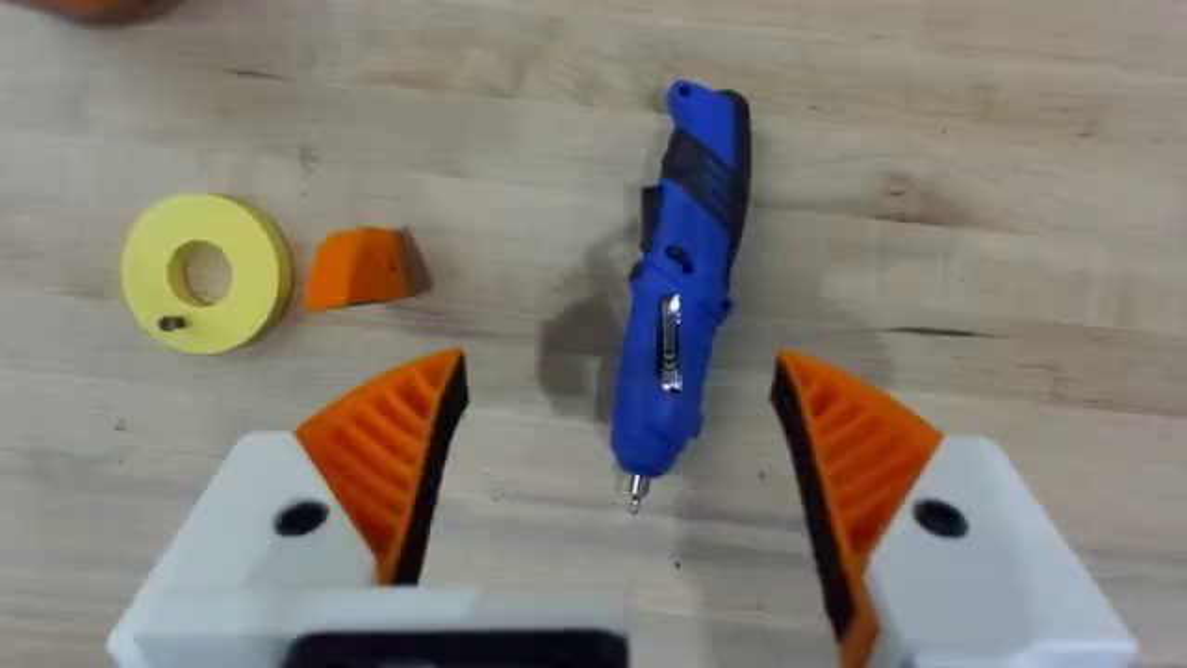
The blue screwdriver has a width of 54 mm.
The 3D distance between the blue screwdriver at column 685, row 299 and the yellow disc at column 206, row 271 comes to 275 mm.
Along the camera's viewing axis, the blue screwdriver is 347 mm out.
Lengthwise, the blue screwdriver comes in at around 221 mm.
